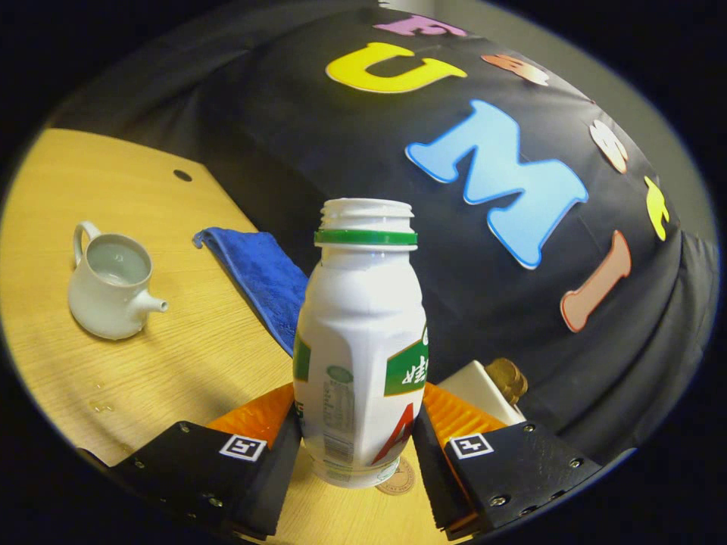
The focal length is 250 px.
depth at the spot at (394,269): 3.3 in
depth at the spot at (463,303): 16.9 in
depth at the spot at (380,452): 3.4 in
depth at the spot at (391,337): 3.1 in
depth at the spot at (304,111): 16.3 in
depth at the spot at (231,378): 8.1 in
